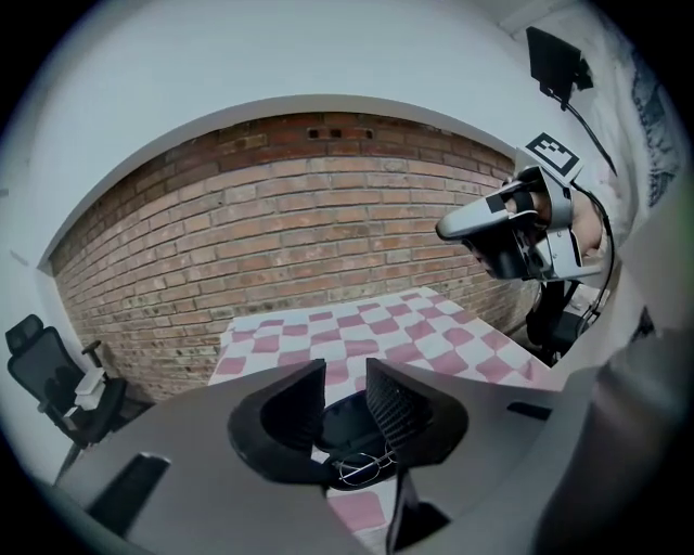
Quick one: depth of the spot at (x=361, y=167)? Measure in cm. about 50.3 cm
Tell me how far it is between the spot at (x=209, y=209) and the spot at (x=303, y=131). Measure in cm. about 40.5 cm
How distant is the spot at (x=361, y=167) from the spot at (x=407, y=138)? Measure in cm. about 23.4 cm
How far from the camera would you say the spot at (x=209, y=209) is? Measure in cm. about 43.1 cm
